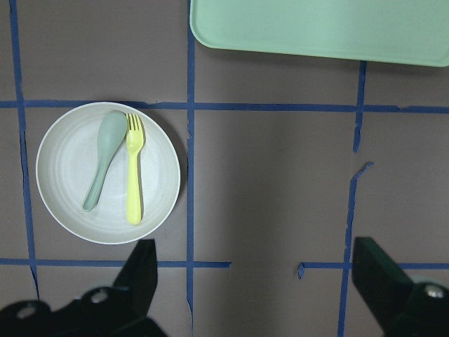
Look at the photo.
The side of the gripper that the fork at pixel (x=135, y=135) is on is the left.
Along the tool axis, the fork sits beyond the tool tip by 303 mm.
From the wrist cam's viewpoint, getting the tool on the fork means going up.
